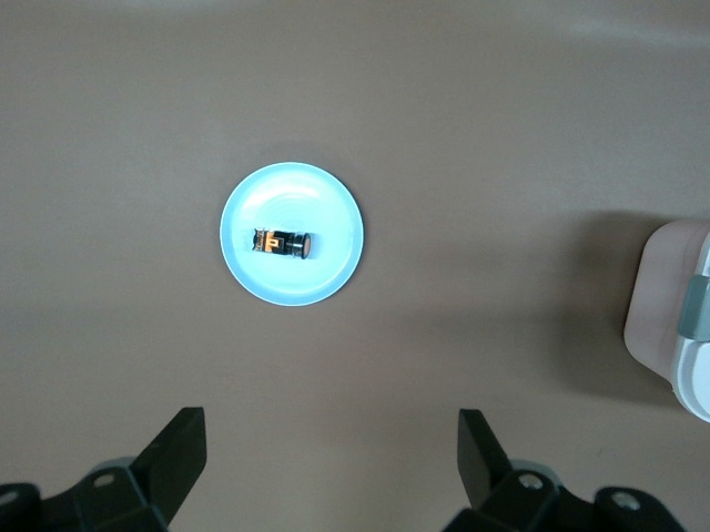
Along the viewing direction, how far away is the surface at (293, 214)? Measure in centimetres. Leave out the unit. 56.6
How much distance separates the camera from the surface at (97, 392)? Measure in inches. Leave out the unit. 23.9
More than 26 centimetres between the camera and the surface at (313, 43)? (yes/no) Yes
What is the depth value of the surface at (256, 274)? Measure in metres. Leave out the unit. 0.578
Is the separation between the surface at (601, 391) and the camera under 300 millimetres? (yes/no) No
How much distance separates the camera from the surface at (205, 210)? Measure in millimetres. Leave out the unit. 573
